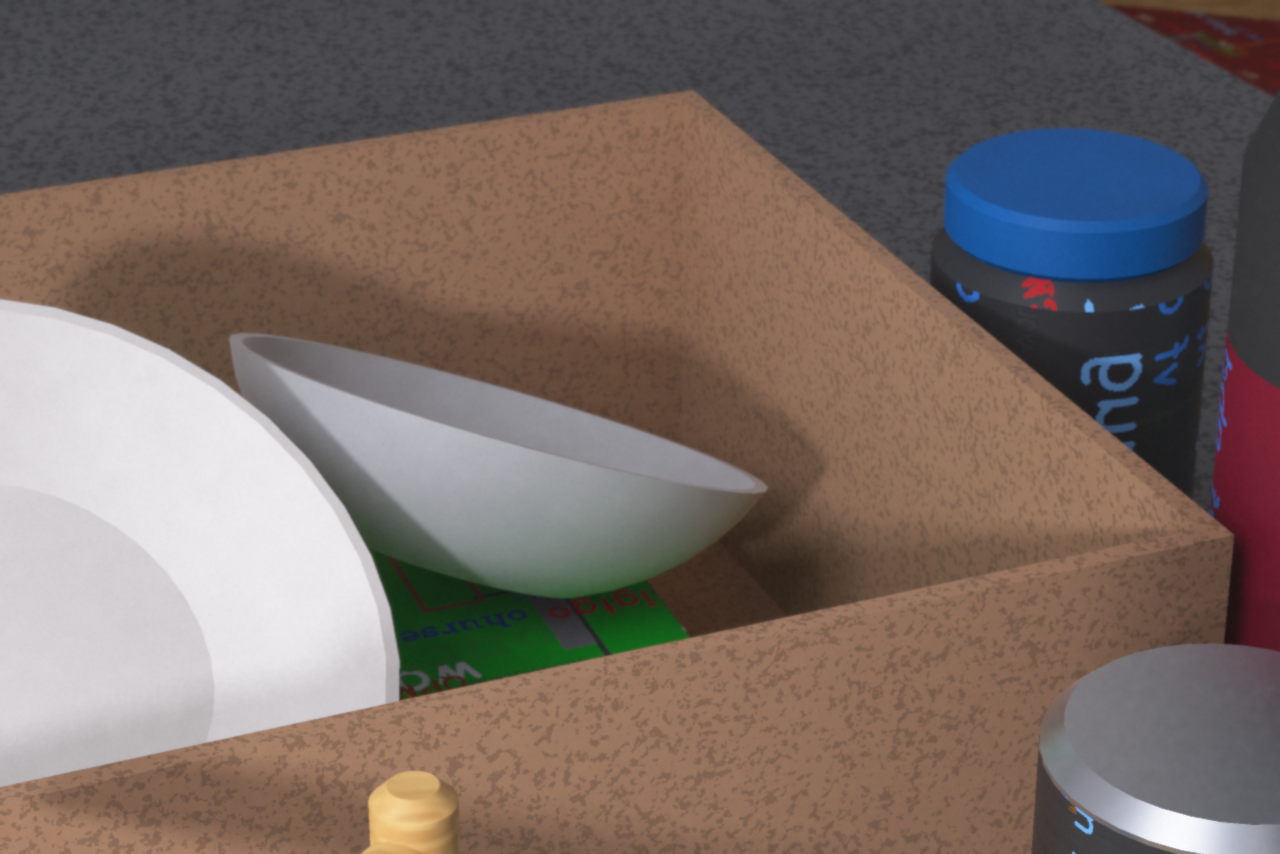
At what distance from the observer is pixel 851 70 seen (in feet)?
3.87

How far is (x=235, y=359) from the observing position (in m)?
0.72

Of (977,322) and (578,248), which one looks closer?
(977,322)

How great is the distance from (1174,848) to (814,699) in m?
0.09

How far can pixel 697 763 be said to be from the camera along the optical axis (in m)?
0.58

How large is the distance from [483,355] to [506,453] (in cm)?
15.4

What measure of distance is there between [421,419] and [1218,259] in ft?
1.38

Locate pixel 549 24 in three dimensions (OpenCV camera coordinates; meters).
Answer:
(-0.035, -0.155, 1.225)

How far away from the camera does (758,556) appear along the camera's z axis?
2.716 feet

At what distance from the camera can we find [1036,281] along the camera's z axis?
0.71m

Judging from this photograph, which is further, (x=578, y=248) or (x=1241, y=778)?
(x=578, y=248)

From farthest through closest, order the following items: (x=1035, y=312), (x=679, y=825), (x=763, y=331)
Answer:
(x=763, y=331), (x=1035, y=312), (x=679, y=825)

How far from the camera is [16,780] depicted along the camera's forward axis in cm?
61.5

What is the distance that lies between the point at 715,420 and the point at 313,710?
0.722ft

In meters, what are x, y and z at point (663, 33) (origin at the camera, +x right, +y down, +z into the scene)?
(0.009, -0.150, 1.216)

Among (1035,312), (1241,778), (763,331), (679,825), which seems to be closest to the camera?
(1241,778)

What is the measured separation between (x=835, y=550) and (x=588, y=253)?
0.11 m

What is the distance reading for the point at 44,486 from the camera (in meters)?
0.66

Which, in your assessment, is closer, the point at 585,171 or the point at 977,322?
the point at 977,322

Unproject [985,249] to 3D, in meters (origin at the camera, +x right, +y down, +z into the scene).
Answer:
(0.078, -0.040, 0.715)

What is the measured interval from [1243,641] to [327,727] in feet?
0.63

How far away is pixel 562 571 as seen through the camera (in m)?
0.71

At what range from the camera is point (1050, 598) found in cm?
60.1
